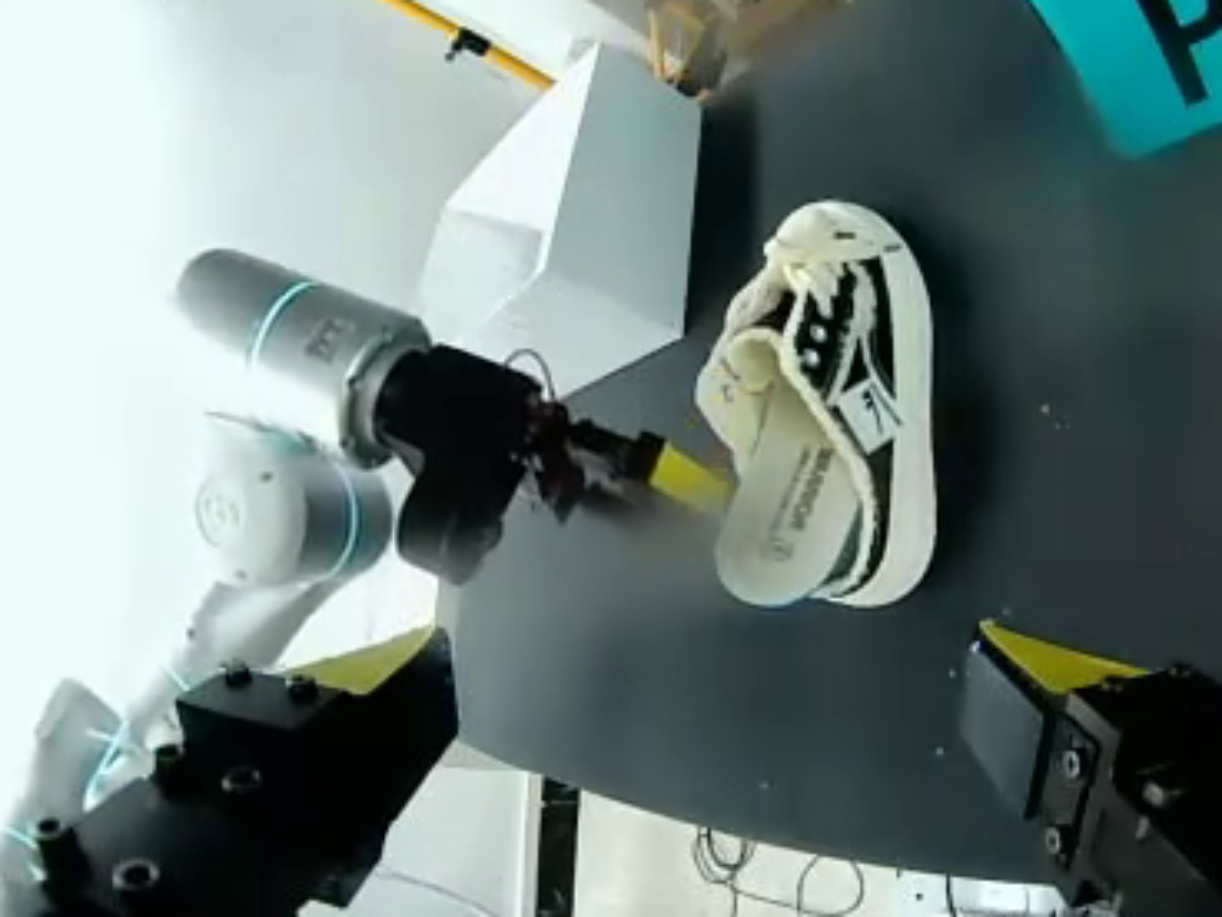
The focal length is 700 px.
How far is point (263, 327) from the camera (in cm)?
34.8
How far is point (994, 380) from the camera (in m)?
0.36
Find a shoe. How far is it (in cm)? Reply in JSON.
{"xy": [825, 420], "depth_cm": 32.2}
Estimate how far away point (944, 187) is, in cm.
43.3
